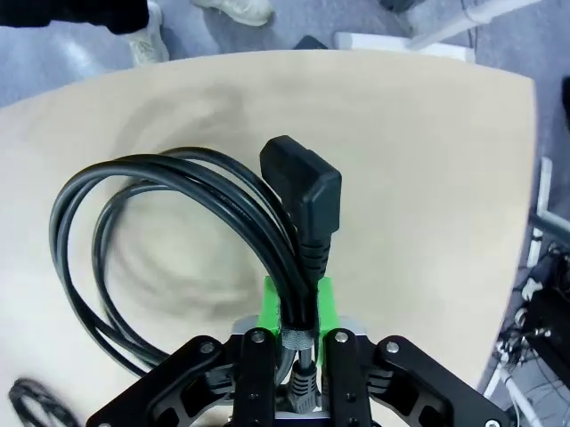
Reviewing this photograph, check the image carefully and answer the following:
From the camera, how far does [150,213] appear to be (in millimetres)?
193

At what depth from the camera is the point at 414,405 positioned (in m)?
0.087

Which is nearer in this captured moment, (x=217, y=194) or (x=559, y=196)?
(x=217, y=194)

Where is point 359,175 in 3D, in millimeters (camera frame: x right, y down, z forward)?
(43, -26, 185)

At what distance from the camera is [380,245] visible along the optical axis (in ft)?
0.652

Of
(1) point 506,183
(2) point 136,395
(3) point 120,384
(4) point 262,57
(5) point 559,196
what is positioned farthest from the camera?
(5) point 559,196

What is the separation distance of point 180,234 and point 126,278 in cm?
5.8

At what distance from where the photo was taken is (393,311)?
215mm

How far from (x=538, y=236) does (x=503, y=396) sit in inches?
39.46

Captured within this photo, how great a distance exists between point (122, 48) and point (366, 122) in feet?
3.357

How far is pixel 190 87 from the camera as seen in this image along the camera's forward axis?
0.169 m

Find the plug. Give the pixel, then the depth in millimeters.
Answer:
(303, 182), 108 millimeters

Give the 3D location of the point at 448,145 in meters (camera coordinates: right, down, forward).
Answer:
(0.100, -0.046, 0.178)

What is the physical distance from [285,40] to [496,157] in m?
0.912

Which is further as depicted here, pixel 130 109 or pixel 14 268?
pixel 14 268

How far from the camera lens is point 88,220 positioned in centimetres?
19.5

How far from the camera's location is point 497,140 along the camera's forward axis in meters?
0.176

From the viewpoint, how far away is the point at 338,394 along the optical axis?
0.259 ft
